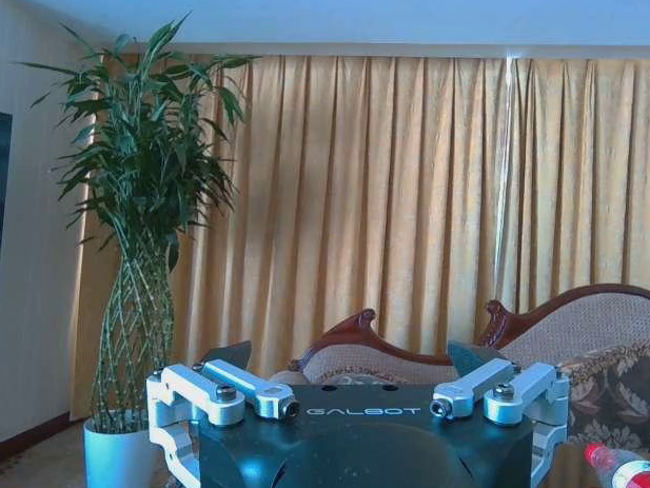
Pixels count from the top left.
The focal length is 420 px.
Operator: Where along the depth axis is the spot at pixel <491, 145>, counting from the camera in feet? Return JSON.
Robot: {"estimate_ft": 7.8}
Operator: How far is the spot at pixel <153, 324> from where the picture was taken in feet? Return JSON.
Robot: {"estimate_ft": 6.0}
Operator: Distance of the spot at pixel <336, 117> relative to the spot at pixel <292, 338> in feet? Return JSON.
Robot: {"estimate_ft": 4.5}
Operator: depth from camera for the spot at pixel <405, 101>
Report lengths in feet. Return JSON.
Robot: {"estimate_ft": 8.1}
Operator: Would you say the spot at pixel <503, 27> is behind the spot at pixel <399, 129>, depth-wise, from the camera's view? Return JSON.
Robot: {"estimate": false}
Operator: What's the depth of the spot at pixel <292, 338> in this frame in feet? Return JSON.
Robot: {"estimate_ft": 8.1}
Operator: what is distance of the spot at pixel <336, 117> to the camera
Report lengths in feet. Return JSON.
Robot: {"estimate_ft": 8.3}
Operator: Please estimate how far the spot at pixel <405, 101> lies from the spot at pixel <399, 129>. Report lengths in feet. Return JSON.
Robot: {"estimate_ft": 0.6}
